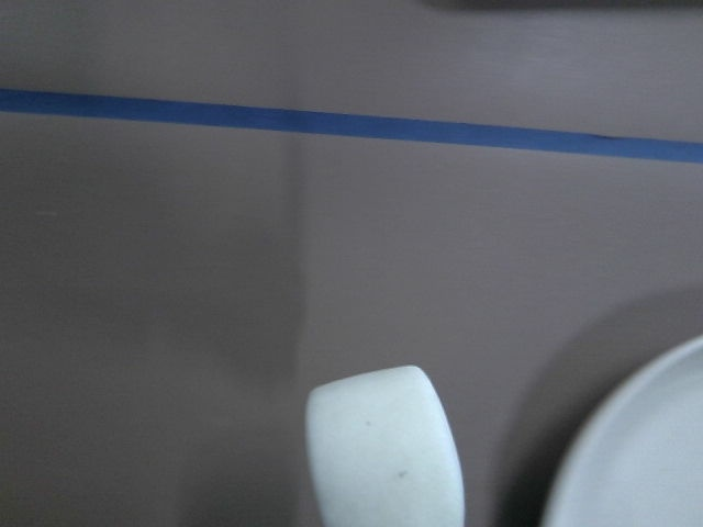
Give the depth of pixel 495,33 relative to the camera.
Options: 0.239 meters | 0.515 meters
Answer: 0.239 meters
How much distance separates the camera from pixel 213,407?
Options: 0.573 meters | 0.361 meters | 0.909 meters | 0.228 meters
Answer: 0.228 meters
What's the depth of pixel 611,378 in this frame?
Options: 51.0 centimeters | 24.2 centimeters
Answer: 24.2 centimeters
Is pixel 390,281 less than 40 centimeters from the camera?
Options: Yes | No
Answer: Yes
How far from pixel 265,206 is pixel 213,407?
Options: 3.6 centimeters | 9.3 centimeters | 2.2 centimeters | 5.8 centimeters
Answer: 9.3 centimeters
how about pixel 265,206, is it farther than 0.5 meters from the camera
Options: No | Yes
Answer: No
